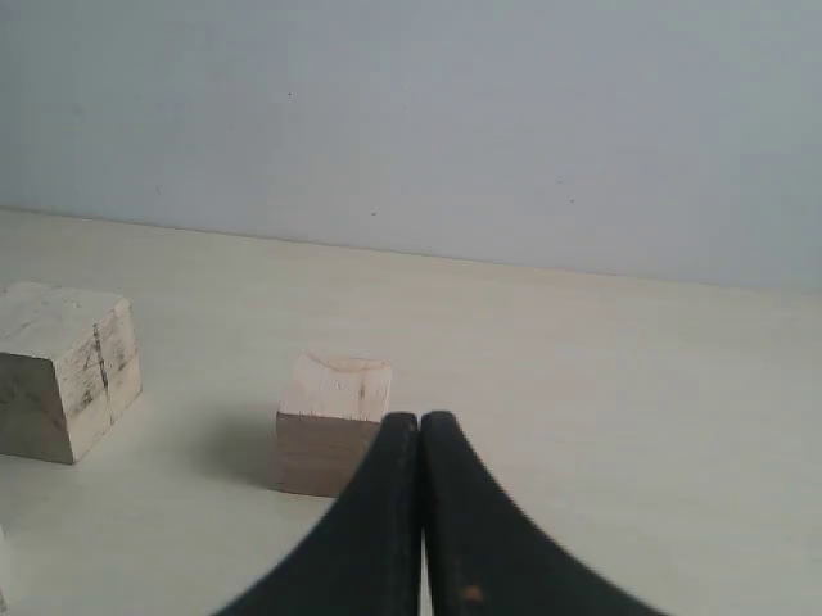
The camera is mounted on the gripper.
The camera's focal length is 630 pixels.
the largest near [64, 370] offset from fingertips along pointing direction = 23.1 centimetres
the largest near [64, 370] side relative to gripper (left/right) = left
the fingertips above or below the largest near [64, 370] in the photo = below
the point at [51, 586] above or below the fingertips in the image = below
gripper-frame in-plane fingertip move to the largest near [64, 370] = left: 19.8 centimetres, down: 10.3 centimetres
